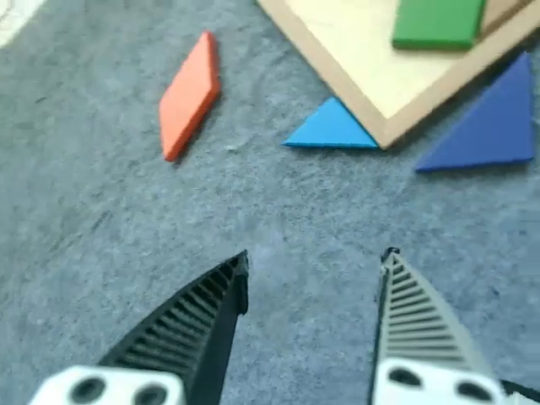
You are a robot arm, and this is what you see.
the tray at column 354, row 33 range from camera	19.6 cm
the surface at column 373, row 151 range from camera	19.3 cm
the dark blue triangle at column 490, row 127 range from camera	16.9 cm
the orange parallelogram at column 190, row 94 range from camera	22.1 cm
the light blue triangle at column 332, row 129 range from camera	19.2 cm
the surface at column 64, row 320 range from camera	26.2 cm
